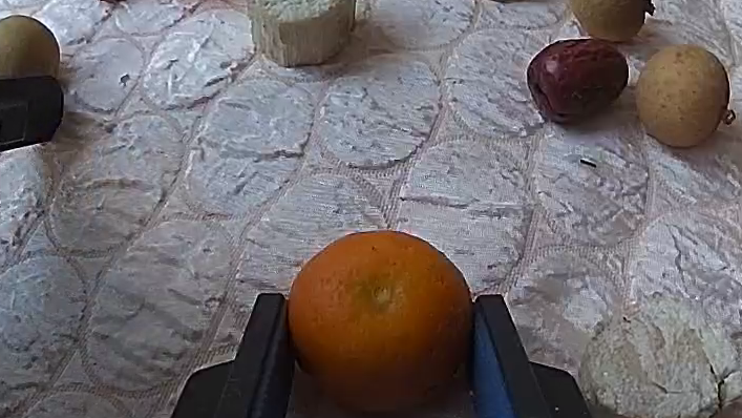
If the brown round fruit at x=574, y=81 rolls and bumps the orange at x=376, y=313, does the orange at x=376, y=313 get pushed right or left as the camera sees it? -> left
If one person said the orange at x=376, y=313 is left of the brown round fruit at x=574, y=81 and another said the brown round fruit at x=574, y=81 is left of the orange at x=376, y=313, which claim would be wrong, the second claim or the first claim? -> the second claim
